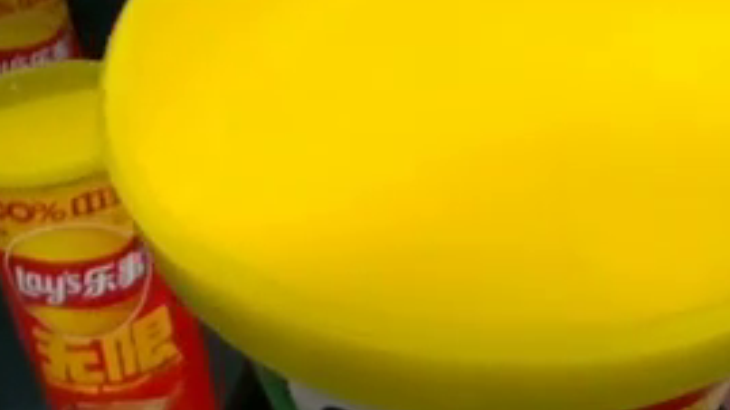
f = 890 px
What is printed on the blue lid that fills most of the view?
The lid is yellow, with no visible print.

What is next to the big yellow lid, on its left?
A red Lay's chip can

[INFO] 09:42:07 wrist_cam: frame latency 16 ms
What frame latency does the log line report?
16 ms

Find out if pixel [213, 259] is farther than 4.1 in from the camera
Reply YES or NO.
NO.

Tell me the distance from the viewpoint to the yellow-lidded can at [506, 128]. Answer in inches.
2.4 in.

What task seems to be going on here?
The gripper seems to be moving in close to a yellow-lidded container, perhaps to pick it up.

